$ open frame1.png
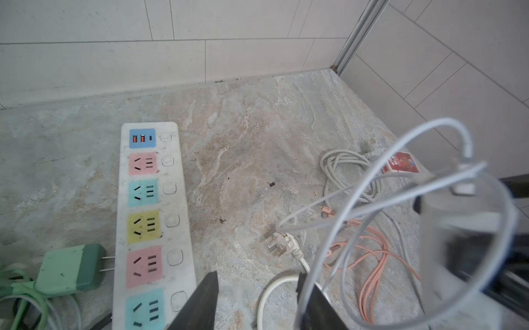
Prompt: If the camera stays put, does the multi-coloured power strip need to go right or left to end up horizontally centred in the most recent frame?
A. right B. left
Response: A. right

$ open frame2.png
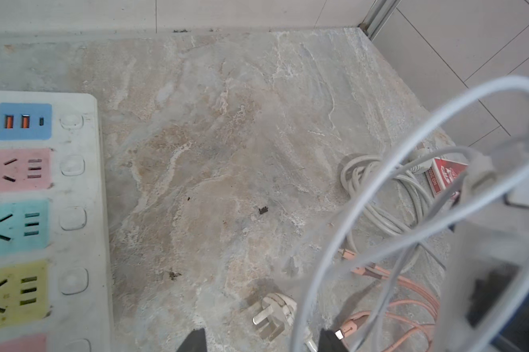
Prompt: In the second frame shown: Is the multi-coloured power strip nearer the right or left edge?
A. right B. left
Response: B. left

